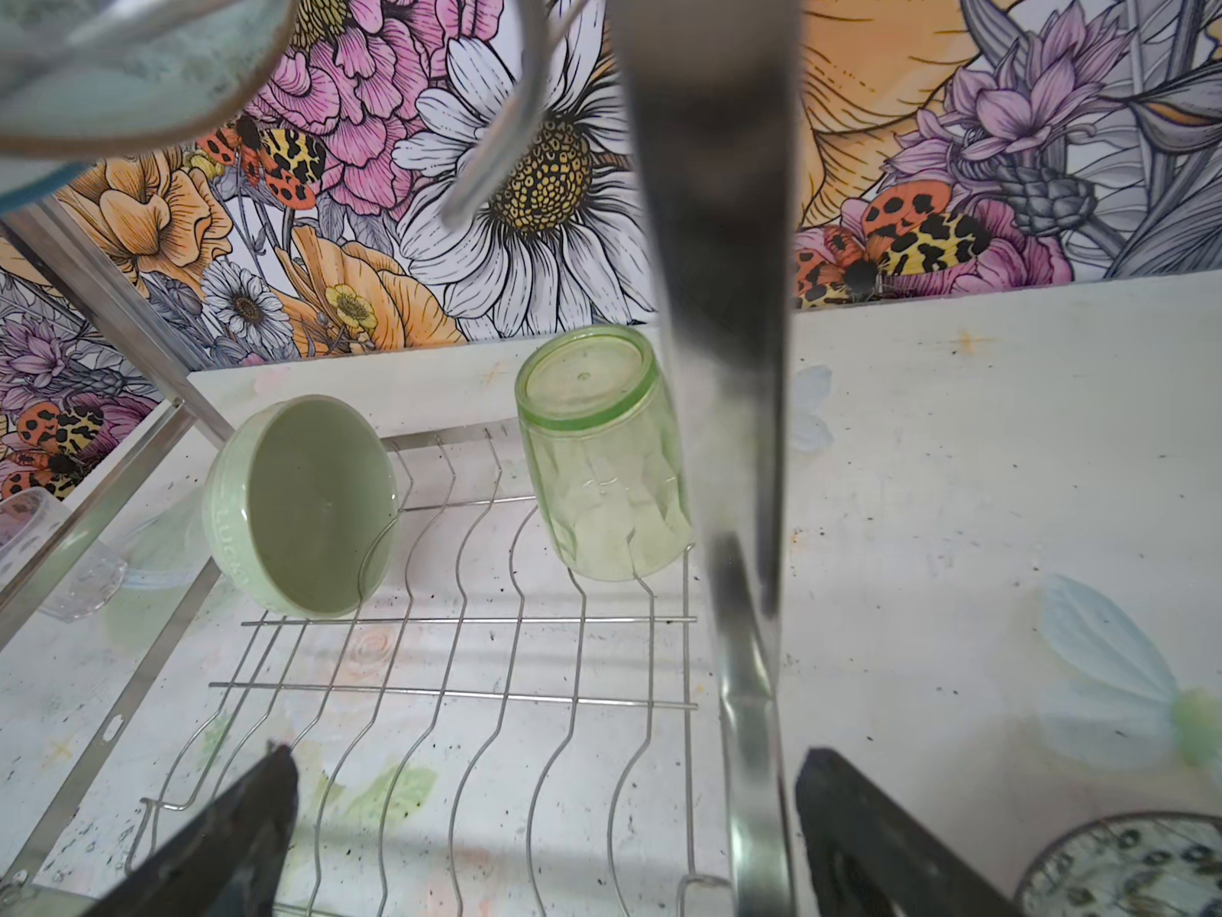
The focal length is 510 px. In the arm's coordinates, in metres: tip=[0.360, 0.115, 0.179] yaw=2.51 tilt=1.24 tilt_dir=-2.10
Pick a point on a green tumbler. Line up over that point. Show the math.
Green tumbler: pixel (600, 437)
Where the gripper would land: (667, 904)
Offset right in the image ≈ 0.012 m, after correcting for the viewing angle (in raw pixels, the point is left of the landing spot)
Offset up in the image ≈ 0.125 m
Image right, in the arm's axes = (cos(yaw), sin(yaw)) = (cos(2.51), sin(2.51)) = (-0.807, 0.590)
Image up, in the arm's axes = (-sin(yaw), cos(yaw)) = (-0.590, -0.807)
Move = offset right · image right + offset up · image up = 0.012 · (-0.807, 0.590) + 0.125 · (-0.590, -0.807) = (-0.083, -0.094) m
Goal = tip + move = (0.360, 0.115) + (-0.083, -0.094) = (0.277, 0.021) m
Length of the move = √((-0.083)² + (-0.094)²) = 0.125 m
Lined up before moving (within 0.02 m)? 0.125 ≥ 0.02, so no
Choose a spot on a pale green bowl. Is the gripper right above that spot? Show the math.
Pale green bowl: pixel (336, 501)
Where the gripper would land: (667, 904)
Offset right in the image ≈ -0.164 m
Offset up in the image ≈ 0.189 m
Image right, in the arm's axes = (cos(yaw), sin(yaw)) = (cos(2.51), sin(2.51)) = (-0.807, 0.590)
Image up, in the arm's axes = (-sin(yaw), cos(yaw)) = (-0.590, -0.807)
Move = offset right · image right + offset up · image up = -0.164 · (-0.807, 0.590) + 0.189 · (-0.590, -0.807) = (0.021, -0.249) m
Goal = tip + move = (0.360, 0.115) + (0.021, -0.249) = (0.381, -0.134) m
Length of the move = √(0.021² + (-0.249)²) = 0.250 m
Lined up (within 0.02 m)? 0.250 ≥ 0.02, so no
